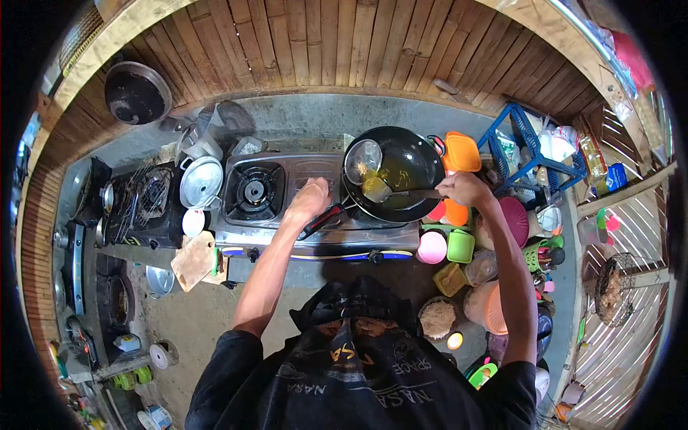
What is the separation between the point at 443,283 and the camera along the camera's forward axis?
2.438 ft

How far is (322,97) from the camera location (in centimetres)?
63.7

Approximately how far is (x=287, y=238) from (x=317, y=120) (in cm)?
55.6

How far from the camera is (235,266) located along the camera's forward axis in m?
0.754

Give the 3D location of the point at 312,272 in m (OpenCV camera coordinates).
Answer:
(-0.124, 0.177, 0.771)

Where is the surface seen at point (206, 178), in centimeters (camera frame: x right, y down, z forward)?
(-55.0, -17.6, 72.4)

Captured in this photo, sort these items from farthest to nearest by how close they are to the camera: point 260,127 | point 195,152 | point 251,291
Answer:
point 260,127
point 195,152
point 251,291

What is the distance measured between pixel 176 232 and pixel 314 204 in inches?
26.91

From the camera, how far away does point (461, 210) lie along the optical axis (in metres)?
0.748

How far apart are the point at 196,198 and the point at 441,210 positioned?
927mm

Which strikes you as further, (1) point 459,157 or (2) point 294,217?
(1) point 459,157

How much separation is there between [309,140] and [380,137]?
36.2 centimetres

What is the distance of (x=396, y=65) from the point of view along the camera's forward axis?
504 millimetres

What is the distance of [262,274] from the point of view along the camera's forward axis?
1.205 feet

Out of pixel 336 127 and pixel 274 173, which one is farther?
pixel 336 127

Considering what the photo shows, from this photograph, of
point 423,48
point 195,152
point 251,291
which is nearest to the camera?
point 251,291

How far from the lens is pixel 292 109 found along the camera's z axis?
0.692 meters

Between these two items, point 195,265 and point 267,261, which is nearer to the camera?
point 267,261

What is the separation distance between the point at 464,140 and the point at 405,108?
266 millimetres

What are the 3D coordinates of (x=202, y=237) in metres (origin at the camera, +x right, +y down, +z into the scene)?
(-0.572, 0.054, 0.733)

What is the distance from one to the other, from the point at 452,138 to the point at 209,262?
1031 mm

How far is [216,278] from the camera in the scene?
709 millimetres

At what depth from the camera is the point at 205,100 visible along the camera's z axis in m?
0.570
